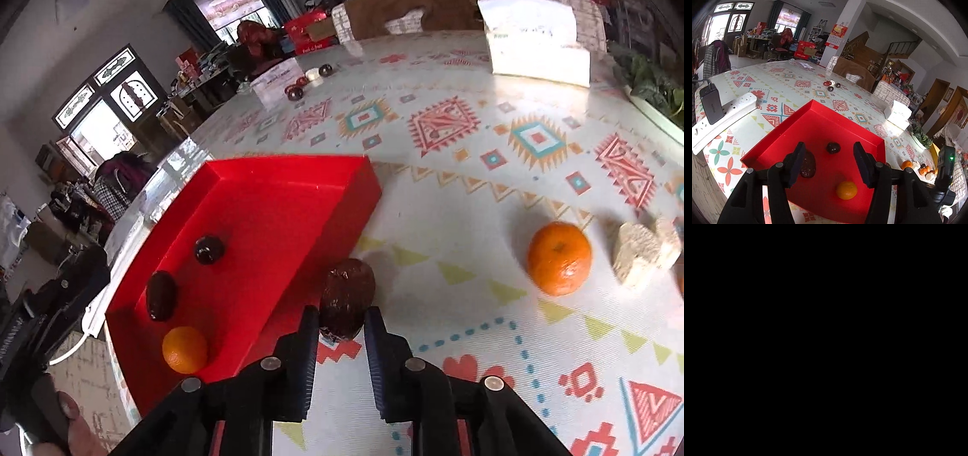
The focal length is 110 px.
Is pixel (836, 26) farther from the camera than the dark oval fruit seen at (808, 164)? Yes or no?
Yes.
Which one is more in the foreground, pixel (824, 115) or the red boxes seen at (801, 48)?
Pixel (824, 115).
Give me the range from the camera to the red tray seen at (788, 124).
Around 21.3 centimetres.
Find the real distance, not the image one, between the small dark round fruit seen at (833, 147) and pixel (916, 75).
Best guess: 525.2 centimetres.
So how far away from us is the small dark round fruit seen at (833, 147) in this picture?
Around 20.4 centimetres.
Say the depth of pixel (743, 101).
About 18.8 centimetres.
